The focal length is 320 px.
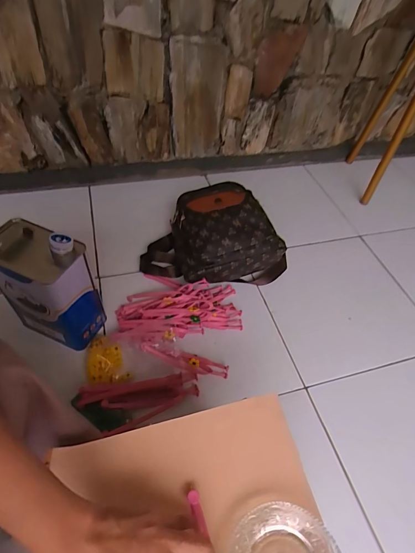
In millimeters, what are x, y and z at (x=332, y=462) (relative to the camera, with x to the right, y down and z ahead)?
(238, 356, 613)

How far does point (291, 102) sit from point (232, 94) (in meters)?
0.206

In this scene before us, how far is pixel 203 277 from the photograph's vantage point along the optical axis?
75.8 cm

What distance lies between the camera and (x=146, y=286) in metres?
0.824

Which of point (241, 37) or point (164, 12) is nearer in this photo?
point (164, 12)

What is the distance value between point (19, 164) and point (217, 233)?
0.616 metres

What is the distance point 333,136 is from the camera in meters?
1.147

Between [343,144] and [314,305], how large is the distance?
714 millimetres

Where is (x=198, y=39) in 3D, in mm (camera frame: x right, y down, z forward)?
(-21, -592, 802)

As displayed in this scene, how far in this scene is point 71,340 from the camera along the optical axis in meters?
0.668

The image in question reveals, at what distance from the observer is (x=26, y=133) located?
0.850m

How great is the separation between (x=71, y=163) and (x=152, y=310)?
0.548 meters

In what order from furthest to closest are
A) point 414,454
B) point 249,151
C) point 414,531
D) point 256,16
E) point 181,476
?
point 249,151, point 256,16, point 414,454, point 414,531, point 181,476

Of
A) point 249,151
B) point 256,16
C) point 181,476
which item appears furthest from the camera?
point 249,151

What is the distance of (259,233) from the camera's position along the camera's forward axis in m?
0.755

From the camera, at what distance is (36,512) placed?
0.243 metres

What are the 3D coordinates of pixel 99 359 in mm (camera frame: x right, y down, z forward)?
(-218, 169, 651)

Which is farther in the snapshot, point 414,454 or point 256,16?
point 256,16

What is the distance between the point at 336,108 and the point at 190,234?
0.724m

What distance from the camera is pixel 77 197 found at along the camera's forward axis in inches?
39.60

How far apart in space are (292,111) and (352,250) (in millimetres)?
487

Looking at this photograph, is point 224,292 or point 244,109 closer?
point 224,292

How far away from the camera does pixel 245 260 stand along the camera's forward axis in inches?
29.84
